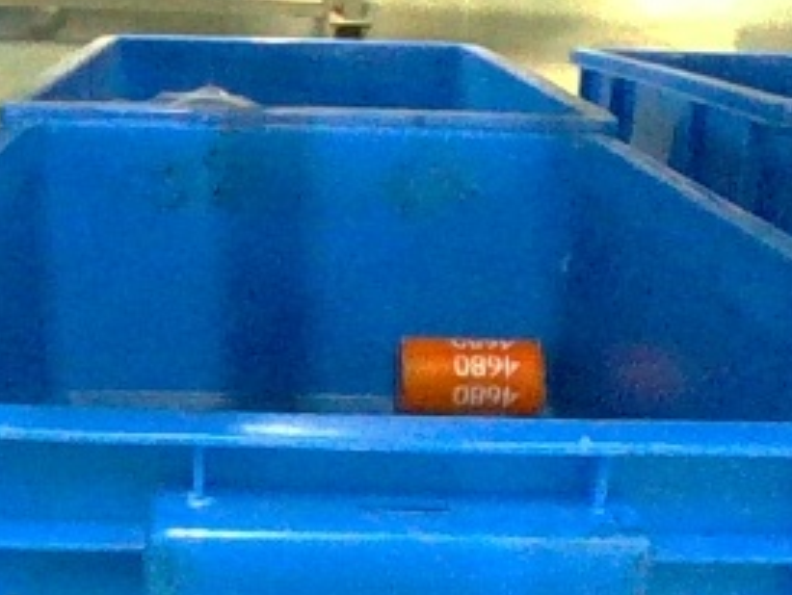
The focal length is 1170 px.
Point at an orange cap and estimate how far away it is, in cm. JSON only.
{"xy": [446, 374], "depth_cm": 62.6}
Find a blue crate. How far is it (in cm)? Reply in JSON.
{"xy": [747, 125], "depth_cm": 71.1}
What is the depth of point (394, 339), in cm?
65.7
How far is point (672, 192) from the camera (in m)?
0.496
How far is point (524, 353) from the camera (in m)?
0.629
